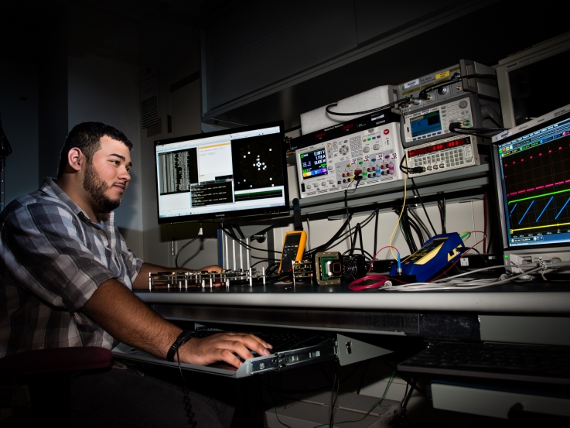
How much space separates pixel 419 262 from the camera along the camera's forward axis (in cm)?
106

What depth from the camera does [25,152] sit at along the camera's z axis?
3.03 metres

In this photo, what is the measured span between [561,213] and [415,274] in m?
0.36

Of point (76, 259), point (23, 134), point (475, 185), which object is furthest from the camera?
point (23, 134)

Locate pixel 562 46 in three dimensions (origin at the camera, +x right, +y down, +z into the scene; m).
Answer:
(0.72, -0.44, 1.14)

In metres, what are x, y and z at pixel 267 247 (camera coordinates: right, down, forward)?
(-0.08, 0.16, 2.05)

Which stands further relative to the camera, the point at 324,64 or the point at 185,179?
the point at 185,179

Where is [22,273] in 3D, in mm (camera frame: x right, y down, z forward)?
(-698, 158, 1149)

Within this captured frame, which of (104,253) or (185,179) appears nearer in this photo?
(104,253)

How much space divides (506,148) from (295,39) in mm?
825

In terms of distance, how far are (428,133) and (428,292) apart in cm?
72

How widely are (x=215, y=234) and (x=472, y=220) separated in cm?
131

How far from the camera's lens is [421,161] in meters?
1.39

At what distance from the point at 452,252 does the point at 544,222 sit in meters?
0.22

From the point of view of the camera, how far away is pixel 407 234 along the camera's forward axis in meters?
1.60

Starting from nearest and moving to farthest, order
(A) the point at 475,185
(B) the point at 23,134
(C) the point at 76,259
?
(C) the point at 76,259, (A) the point at 475,185, (B) the point at 23,134

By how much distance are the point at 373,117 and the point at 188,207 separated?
3.12ft

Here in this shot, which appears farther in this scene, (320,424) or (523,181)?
(320,424)

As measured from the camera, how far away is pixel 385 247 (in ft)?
5.32

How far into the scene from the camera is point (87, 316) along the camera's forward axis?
3.69ft

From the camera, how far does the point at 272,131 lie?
1828mm

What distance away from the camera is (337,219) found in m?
1.85

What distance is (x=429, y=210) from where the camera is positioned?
1583 millimetres
